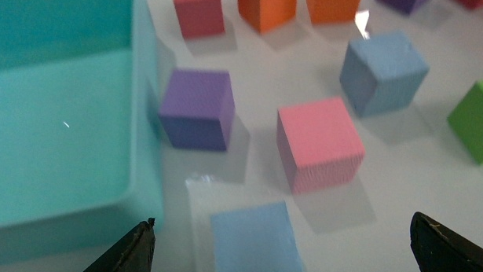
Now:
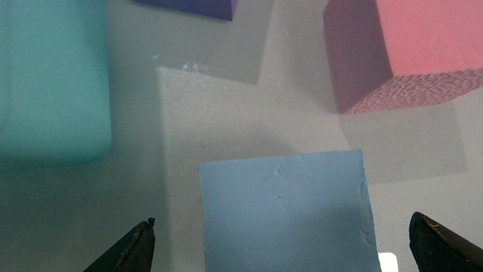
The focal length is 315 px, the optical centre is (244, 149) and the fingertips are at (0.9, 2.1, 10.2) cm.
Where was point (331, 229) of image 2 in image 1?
[273, 238]
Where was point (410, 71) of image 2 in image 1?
[304, 164]
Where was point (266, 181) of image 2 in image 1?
[241, 219]
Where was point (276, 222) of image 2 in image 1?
[246, 237]
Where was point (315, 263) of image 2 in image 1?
[266, 255]
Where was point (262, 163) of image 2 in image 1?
[239, 212]
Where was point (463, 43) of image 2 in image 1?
[328, 148]
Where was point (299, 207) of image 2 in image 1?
[257, 230]
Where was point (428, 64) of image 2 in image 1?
[312, 159]
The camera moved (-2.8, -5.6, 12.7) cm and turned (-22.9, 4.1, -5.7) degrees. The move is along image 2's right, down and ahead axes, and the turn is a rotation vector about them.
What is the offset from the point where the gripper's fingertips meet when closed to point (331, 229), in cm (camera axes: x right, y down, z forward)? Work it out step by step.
Match in image 1: (273, 238)
Lens distortion: small
Without the rotation = (273, 238) rotated by (22.9, -4.1, 5.7) degrees = (247, 111)
Disparity in y = 111 − 229 = -118 px
Pixels from centre = 111 − 149 = -38 px
Depth = (focal length × move down − pixels from centre × move ahead) / disparity = (315 × (-5.6) − (-38) × 12.7) / (-118) = (-1764 − (-482.6)) / (-118) = -1281.4 / (-118) = 10.9 cm
Right of the camera = (x − centre x) × depth / focal length = (331 − 244) × 10.9 / 315 = 3.0 cm
Down from the camera = (y − centre y) × depth / focal length = (229 − 149) × 10.9 / 315 = 2.8 cm
Offset = (right, down, depth) − fingertips = (3.0, 2.8, 10.9) − (0.9, 2.1, 10.2) = (2.1, 0.7, 0.7) cm
Between the fingers? maybe
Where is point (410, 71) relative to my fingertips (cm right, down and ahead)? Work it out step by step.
Match in image 1: (304, 164)
Lens distortion: small
Without the rotation = (304, 164) rotated by (22.9, -4.1, 5.7) degrees = (288, 39)
Disparity in x = 288 − 410 = -122 px
Pixels from centre = 288 − 244 = 44 px
Depth = (focal length × move right − pixels from centre × move ahead) / disparity = (315 × (-2.8) − 44 × 12.7) / (-122) = (-882 − 558.8) / (-122) = -1440.8 / (-122) = 11.8 cm
Right of the camera = (x − centre x) × depth / focal length = (410 − 244) × 11.8 / 315 = 6.2 cm
Down from the camera = (y − centre y) × depth / focal length = (71 − 149) × 11.8 / 315 = -2.9 cm
Offset = (right, down, depth) − fingertips = (6.2, -2.9, 11.8) − (0.9, 2.1, 10.2) = (5.3, -5.0, 1.6) cm
Between the fingers? no
